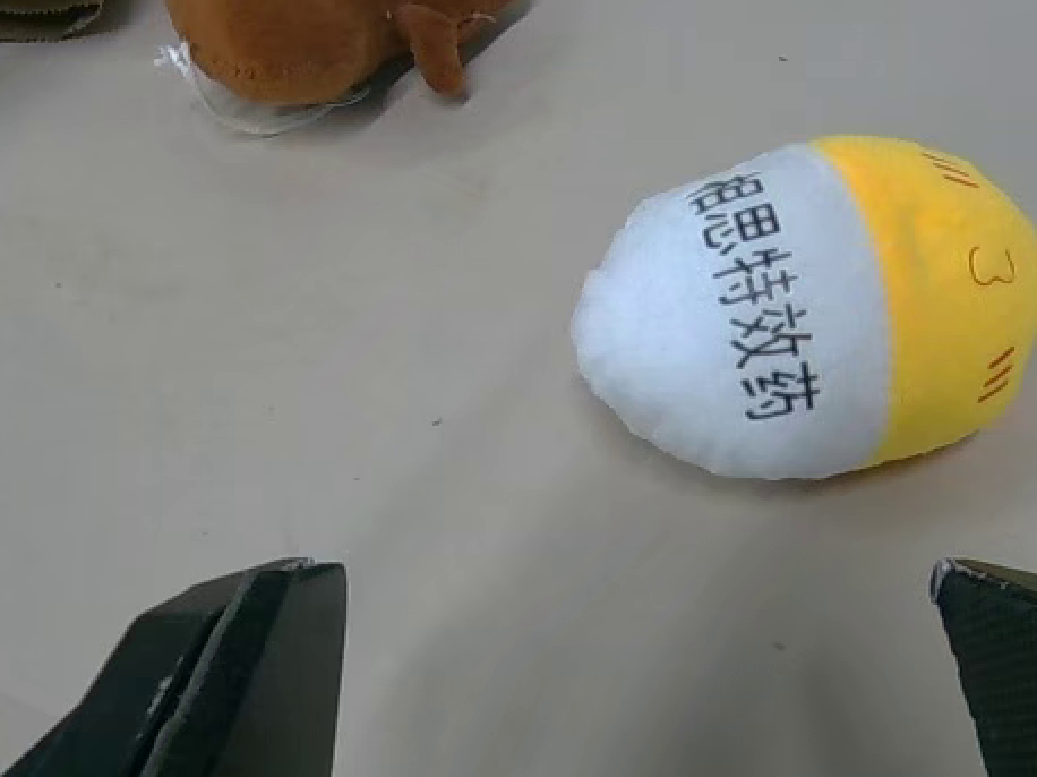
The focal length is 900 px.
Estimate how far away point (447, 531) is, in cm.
18.5
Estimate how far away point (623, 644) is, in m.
0.167
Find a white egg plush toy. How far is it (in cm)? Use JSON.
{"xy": [820, 309], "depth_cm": 15.7}
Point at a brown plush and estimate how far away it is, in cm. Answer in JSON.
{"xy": [284, 26], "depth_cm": 23.3}
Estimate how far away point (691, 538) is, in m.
0.179
